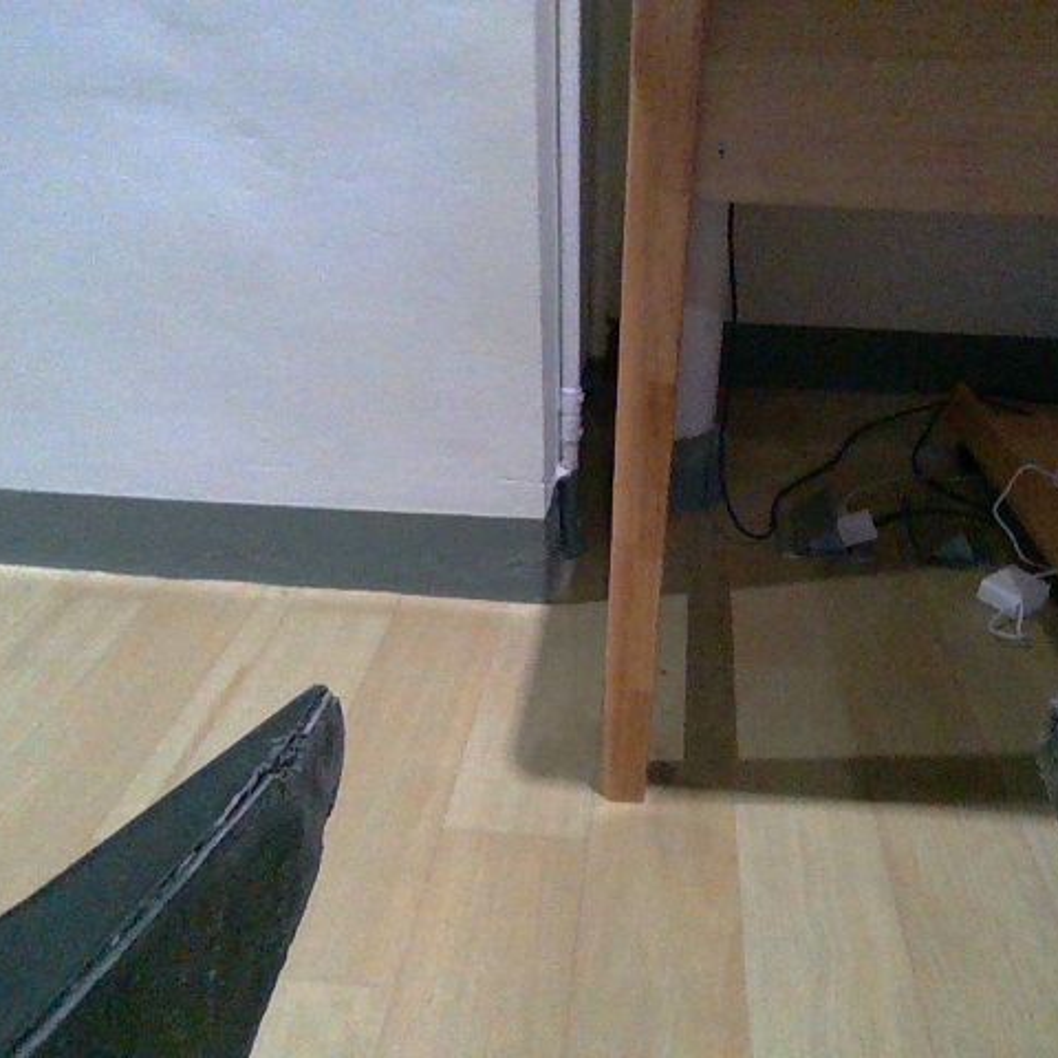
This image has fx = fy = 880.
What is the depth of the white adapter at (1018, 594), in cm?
98.1
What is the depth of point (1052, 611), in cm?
104.4
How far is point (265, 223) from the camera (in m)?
0.78
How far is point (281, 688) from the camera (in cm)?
87.3
